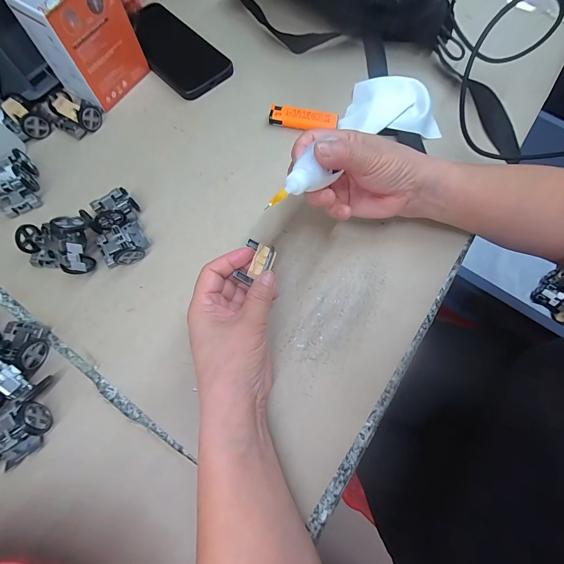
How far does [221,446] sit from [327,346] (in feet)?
0.394

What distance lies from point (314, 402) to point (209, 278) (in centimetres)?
13.8

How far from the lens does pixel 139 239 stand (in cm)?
28.5

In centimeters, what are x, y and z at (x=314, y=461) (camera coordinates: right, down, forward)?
(2.7, 14.7, 23.3)

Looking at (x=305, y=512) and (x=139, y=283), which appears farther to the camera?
(x=139, y=283)

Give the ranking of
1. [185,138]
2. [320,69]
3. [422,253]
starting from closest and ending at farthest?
[422,253] → [185,138] → [320,69]

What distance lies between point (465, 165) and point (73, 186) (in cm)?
40.1

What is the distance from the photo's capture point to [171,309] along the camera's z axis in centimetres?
27.0

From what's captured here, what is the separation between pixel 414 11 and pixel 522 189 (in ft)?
0.873

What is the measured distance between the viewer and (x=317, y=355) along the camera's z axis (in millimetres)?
256

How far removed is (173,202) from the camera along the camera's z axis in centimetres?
30.7

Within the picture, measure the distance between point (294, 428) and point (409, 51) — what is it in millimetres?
491

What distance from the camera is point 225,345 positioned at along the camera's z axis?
0.636 ft

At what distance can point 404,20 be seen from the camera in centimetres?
35.7

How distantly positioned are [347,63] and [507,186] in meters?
0.275

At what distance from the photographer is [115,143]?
0.333 m

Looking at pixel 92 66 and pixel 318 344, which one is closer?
pixel 318 344

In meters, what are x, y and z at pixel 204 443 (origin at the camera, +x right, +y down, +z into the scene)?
(-0.051, 0.107, 0.188)

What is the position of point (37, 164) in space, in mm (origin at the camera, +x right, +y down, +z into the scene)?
(-274, -132, 319)

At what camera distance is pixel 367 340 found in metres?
0.265

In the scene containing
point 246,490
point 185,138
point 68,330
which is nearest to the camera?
point 246,490

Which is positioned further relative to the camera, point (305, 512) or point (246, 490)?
point (305, 512)

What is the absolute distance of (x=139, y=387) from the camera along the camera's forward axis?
0.248m
